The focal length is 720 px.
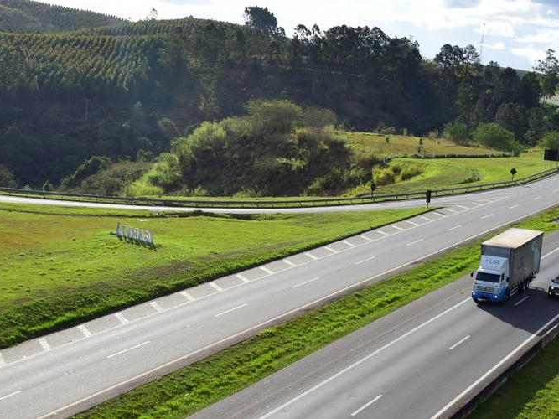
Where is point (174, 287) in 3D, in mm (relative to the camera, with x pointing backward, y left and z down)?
(-45004, 6495, 4861)

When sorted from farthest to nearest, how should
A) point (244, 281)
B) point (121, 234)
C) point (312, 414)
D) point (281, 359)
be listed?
point (121, 234)
point (244, 281)
point (281, 359)
point (312, 414)

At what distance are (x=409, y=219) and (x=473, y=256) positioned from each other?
49.7ft

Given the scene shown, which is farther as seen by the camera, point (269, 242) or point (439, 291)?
point (269, 242)

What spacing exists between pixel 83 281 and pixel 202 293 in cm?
714

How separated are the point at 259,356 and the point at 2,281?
17929mm

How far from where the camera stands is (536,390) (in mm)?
31500

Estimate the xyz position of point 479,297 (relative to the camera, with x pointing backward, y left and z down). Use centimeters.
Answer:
(-4148, -1150, 508)

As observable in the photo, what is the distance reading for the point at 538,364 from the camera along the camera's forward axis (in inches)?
1346

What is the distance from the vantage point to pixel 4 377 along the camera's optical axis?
32011mm

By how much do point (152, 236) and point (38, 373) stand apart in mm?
24539

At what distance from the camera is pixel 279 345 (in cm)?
3578

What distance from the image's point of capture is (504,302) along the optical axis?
4197 cm

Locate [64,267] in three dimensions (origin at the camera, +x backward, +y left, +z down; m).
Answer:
(-46.86, 13.88, 3.76)

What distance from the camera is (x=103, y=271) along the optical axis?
46.0 meters

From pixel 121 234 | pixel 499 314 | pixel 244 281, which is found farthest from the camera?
pixel 121 234

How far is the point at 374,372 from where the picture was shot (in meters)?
32.4

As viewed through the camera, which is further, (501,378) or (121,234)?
(121,234)

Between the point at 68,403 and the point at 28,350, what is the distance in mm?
6980

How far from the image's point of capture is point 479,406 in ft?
97.9

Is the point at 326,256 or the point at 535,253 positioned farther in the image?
the point at 326,256

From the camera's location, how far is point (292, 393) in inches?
1201

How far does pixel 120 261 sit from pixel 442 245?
2483cm
